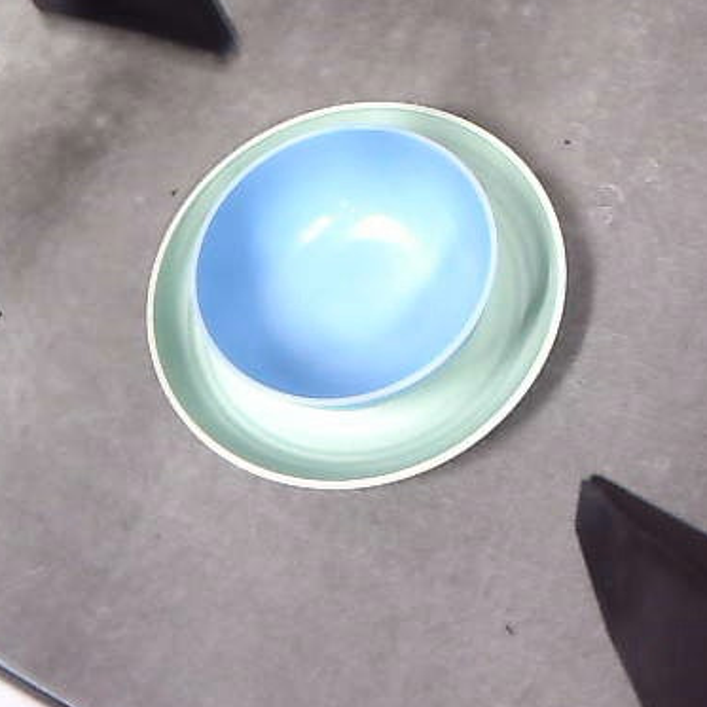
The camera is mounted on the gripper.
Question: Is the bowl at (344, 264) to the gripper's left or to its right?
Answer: right

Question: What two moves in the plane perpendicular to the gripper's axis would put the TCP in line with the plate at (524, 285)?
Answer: right 12.1cm, then down 6.5cm

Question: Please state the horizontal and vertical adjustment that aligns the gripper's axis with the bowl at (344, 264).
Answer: right 4.1cm, then down 6.7cm

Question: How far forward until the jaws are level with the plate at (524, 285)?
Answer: 26.8cm

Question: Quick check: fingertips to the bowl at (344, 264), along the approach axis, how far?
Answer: 30.6cm

